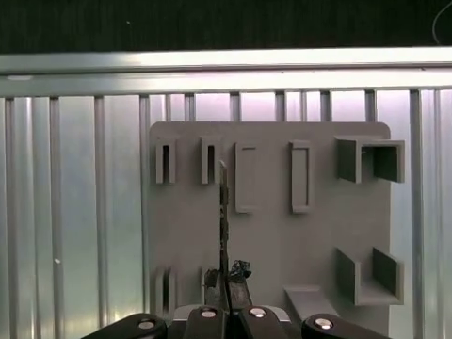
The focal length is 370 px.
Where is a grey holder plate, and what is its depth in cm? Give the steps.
Position in the image: (309, 183)
Endpoints: (148, 226), (389, 227)
Apparent size = √((389 − 148)² + (227 − 226)²) = 241 px
Actual size ≈ 20.8 cm
Depth = focal length × actual size ÷ apparent size = 370 × 20.8 ÷ 241 = 31.9 cm
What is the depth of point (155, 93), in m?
0.33
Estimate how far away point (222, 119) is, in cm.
32.4
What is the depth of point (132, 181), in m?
0.32
